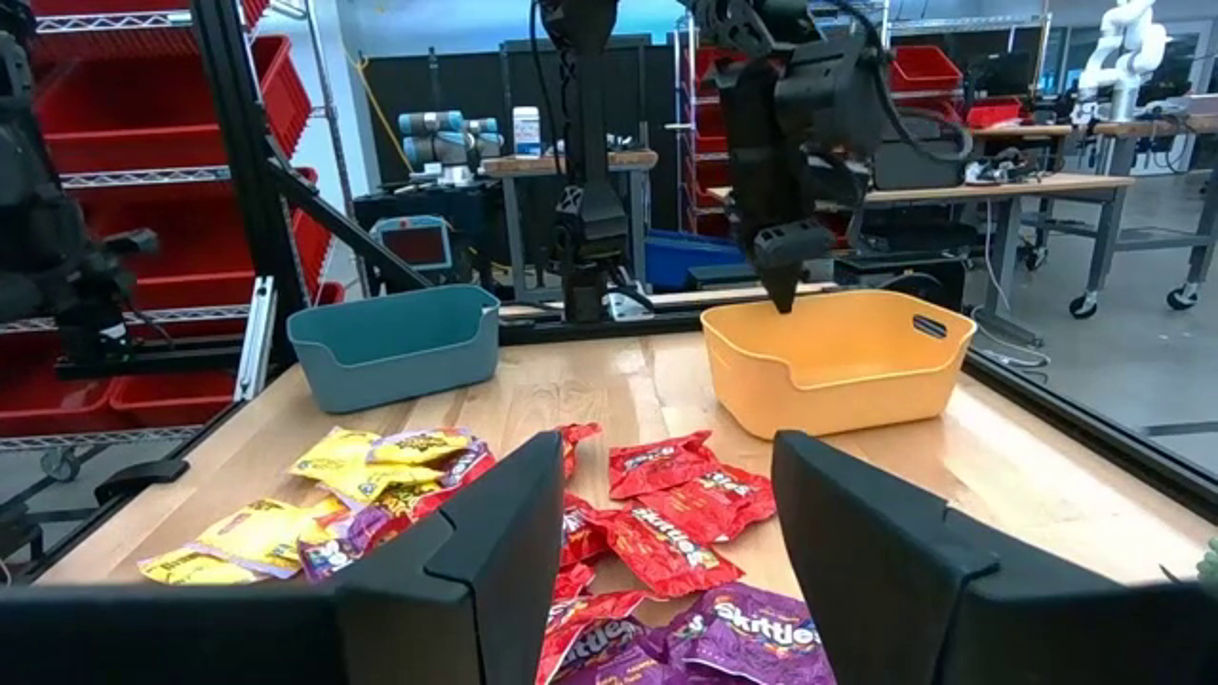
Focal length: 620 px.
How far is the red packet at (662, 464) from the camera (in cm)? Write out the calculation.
Real size ≈ 7.7 cm
Edge pixels: (610, 475), (714, 455)
Size in the image = √((714 − 610)² + (475 − 455)²) = 106 px
Distance from the camera = focal length × real size ÷ size in the image = 620 × 7.7 ÷ 106 = 45.0 cm
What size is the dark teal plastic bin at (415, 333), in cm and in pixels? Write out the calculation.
Real size ≈ 18.2 cm
Edge pixels: (303, 365), (496, 331)
Size in the image = √((496 − 303)² + (365 − 331)²) = 196 px
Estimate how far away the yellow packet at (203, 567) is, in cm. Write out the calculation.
Real size ≈ 6.1 cm
Edge pixels: (139, 567), (242, 567)
Size in the image = 242 − 139 = 103 px
Distance from the camera = focal length × real size ÷ size in the image = 620 × 6.1 ÷ 103 = 36.7 cm
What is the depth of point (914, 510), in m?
0.075
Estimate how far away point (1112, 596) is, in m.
0.043
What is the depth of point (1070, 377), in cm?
241.6
